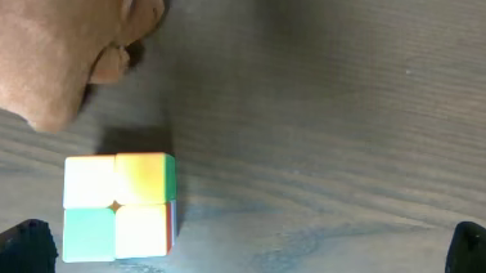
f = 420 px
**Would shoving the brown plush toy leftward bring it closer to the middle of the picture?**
no

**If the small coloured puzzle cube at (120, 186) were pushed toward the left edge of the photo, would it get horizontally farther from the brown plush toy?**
no

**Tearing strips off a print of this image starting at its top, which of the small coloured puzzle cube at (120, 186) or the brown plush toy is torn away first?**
the brown plush toy

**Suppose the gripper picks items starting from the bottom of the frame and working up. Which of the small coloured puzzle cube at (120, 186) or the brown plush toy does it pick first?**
the small coloured puzzle cube

